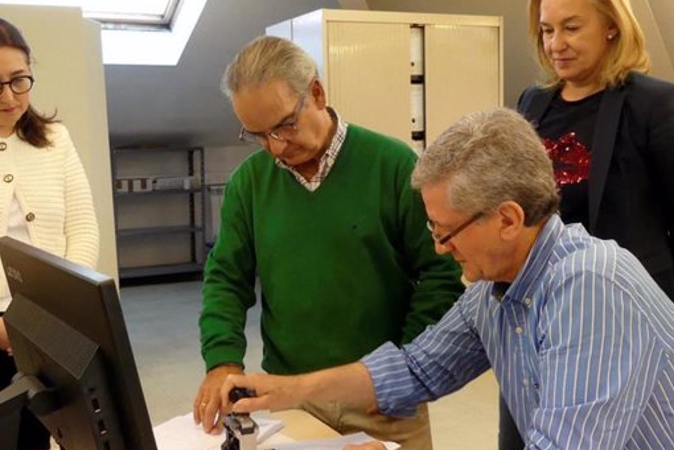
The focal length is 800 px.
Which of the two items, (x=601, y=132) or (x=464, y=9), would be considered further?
(x=464, y=9)

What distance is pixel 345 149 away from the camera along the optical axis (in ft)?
5.38

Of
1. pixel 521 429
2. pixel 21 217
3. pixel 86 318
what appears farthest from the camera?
pixel 21 217

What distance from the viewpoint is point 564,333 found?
1.10 meters

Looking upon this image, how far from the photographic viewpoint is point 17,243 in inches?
41.4

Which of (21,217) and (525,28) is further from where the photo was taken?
(525,28)

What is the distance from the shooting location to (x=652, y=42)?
4323 millimetres

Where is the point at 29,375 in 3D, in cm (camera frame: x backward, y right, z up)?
(-100, -39, -19)

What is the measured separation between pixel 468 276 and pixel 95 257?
116cm

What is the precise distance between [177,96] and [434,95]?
2487 mm

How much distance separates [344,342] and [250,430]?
1.10 feet

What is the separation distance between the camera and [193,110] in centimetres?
678

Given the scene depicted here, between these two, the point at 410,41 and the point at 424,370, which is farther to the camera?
the point at 410,41

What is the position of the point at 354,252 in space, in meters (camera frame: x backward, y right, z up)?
(-1.61, 0.04, -0.06)

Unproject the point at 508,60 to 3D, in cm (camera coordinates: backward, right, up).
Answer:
(-542, 116, 112)

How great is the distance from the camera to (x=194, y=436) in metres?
1.47

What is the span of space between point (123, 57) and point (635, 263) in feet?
17.3

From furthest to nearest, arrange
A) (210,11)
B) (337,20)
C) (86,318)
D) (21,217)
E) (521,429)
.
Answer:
1. (210,11)
2. (337,20)
3. (21,217)
4. (521,429)
5. (86,318)

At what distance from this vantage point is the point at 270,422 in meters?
1.50

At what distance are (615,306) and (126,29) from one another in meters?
5.29

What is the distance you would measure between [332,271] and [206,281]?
0.30 meters

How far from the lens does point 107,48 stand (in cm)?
578

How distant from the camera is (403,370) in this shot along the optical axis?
1.46 meters
